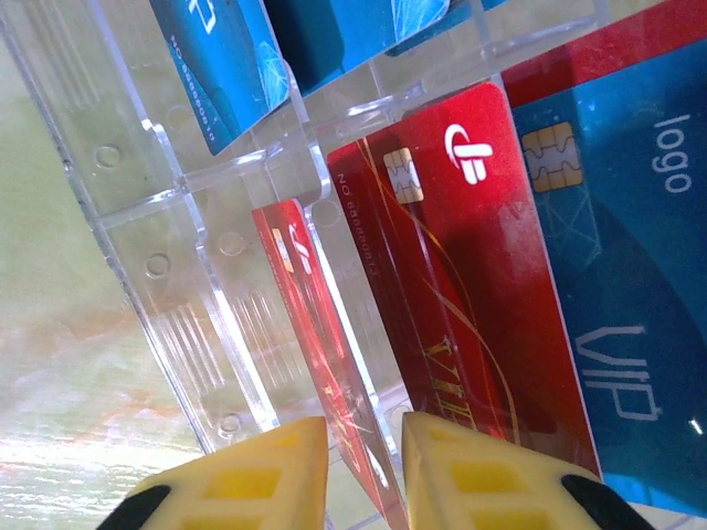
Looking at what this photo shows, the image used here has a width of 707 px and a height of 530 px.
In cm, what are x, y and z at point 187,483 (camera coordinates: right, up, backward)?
(-2.6, -3.3, -6.5)

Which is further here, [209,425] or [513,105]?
[209,425]

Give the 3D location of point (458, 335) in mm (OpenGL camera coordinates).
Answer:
(22, -15, -93)

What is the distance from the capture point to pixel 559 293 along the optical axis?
8.2cm

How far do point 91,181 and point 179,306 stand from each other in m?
0.048

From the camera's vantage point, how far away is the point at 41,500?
0.137m

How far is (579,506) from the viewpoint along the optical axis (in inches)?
2.24

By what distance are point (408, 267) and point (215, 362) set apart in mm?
87

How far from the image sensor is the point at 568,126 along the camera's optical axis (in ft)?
0.234

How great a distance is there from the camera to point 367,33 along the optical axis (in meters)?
0.075

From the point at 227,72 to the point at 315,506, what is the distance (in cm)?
8.7

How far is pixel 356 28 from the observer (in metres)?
0.076

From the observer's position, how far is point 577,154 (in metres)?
0.072

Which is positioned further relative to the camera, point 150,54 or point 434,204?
point 150,54

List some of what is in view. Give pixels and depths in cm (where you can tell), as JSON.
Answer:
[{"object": "clear tray", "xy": [145, 221]}, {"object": "credit cards", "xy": [619, 277], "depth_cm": 7.5}, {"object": "red card", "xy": [333, 366]}]

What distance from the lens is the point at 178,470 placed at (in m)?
0.069

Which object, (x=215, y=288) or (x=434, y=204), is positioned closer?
(x=434, y=204)
